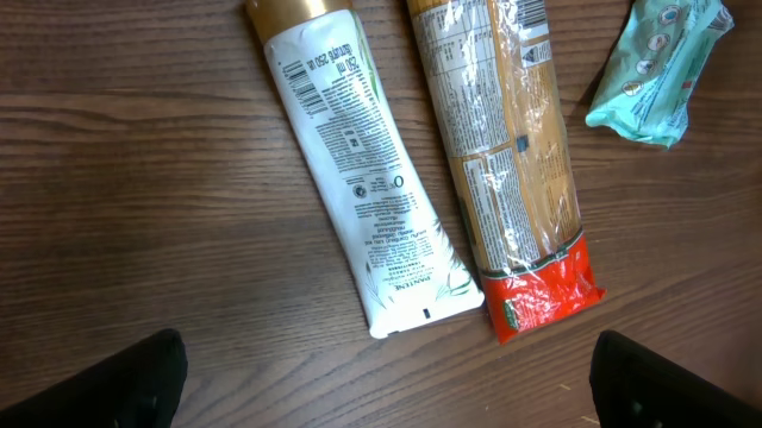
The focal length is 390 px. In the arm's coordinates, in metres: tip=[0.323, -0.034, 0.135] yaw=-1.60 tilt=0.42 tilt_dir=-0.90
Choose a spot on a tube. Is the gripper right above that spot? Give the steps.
Tube: pixel (417, 287)
Where the gripper would land: (301, 226)
Error right in the picture ≈ 0.061 m
Error up in the picture ≈ -0.031 m
Picture right, in the arm's axes = (cos(yaw), sin(yaw)) = (cos(-1.60), sin(-1.60)) = (-0.029, -1.000)
Picture up, in the arm's axes = (-sin(yaw), cos(yaw)) = (1.000, -0.029)
Move = error right × picture right + error up × picture up = 0.061 × (-0.029, -1.000) + (-0.031) × (1.000, -0.029) = (-0.033, -0.060) m
Goal = tip + move = (0.323, -0.034) + (-0.033, -0.060) = (0.290, -0.094) m
Distance to move = √((-0.033)² + (-0.060)²) = 0.068 m
Lined up (within 0.02 m)? 0.068 ≥ 0.02, so no
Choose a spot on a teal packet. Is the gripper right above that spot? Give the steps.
Teal packet: pixel (675, 27)
Where the gripper would land: (301, 226)
Error right in the picture ≈ 0.248 m
Error up in the picture ≈ 0.130 m
Picture right, in the arm's axes = (cos(yaw), sin(yaw)) = (cos(-1.60), sin(-1.60)) = (-0.029, -1.000)
Picture up, in the arm's axes = (-sin(yaw), cos(yaw)) = (1.000, -0.029)
Move = error right × picture right + error up × picture up = 0.248 × (-0.029, -1.000) + 0.130 × (1.000, -0.029) = (0.123, -0.252) m
Goal = tip + move = (0.323, -0.034) + (0.123, -0.252) = (0.446, -0.286) m
Distance to move = √(0.123² + (-0.252)²) = 0.280 m
Lined up (within 0.02 m)? 0.280 ≥ 0.02, so no
